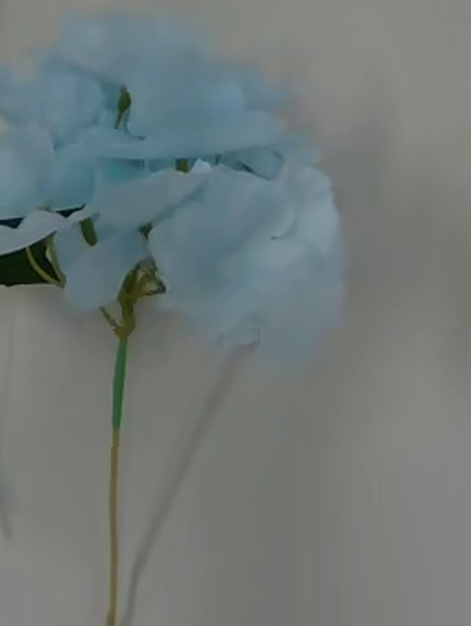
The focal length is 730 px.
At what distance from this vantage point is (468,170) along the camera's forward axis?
0.843 feet

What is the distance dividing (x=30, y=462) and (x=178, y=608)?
9.9cm

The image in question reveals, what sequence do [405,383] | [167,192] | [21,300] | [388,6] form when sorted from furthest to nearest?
[21,300], [405,383], [388,6], [167,192]

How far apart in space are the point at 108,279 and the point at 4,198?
3.7cm

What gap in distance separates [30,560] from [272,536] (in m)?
0.139

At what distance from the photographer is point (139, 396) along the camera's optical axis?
336 mm

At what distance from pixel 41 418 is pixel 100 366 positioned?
47mm

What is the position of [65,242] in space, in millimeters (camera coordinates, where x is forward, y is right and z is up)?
(201, -47, 20)

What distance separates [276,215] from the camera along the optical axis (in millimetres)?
199

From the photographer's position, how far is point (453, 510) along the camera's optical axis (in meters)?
0.294

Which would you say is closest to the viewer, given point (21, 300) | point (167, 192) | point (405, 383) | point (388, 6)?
point (167, 192)

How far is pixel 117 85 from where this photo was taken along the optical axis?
0.199 m

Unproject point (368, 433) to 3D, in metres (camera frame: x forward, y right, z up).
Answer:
(0.299, 0.053, -0.047)

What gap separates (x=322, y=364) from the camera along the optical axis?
0.978ft

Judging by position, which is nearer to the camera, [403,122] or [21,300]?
[403,122]

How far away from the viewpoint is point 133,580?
0.366 metres

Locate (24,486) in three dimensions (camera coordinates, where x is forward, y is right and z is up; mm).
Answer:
(377, -106, -86)

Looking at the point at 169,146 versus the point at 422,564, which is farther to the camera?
the point at 422,564

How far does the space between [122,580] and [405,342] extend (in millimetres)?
188

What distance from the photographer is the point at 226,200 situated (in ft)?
0.647

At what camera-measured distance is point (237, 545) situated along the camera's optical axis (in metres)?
0.337

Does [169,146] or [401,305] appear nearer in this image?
[169,146]

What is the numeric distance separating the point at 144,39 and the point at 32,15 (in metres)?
0.136
